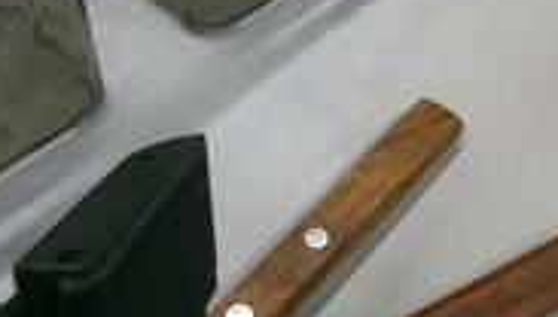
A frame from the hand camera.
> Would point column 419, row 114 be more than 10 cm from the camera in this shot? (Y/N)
Y
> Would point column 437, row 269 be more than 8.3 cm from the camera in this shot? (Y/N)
Y
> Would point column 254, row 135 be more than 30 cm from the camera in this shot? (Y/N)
N
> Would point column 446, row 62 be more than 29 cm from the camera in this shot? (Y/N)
N
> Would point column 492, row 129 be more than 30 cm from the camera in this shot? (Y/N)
N
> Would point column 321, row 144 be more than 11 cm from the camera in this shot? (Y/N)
Y
